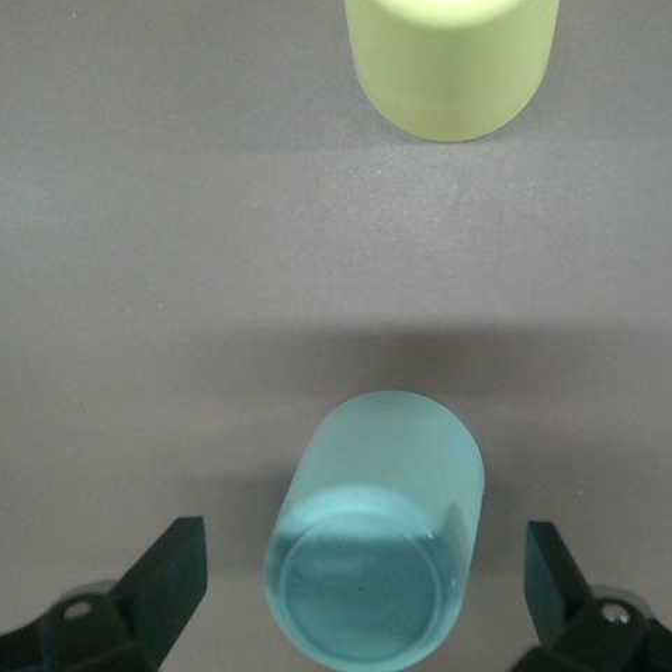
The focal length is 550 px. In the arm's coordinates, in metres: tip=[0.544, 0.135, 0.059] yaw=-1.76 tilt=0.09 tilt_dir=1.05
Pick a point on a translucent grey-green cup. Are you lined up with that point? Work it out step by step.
Translucent grey-green cup: at (376, 541)
Going straight down, the gripper lands at: (371, 534)
Error right in the image ≈ 0.004 m
Error up in the image ≈ 0.008 m
Image right, in the arm's axes = (cos(yaw), sin(yaw)) = (cos(-1.76), sin(-1.76)) = (-0.188, -0.982)
Image up, in the arm's axes = (-sin(yaw), cos(yaw)) = (0.982, -0.188)
Move = error right · image right + error up · image up = 0.004 · (-0.188, -0.982) + 0.008 · (0.982, -0.188) = (0.007, -0.005) m
Goal = tip + move = (0.544, 0.135) + (0.007, -0.005) = (0.551, 0.130) m
Distance to move = √(0.007² + (-0.005)²) = 0.009 m
Lined up (within 0.02 m)? 0.009 < 0.02, so yes
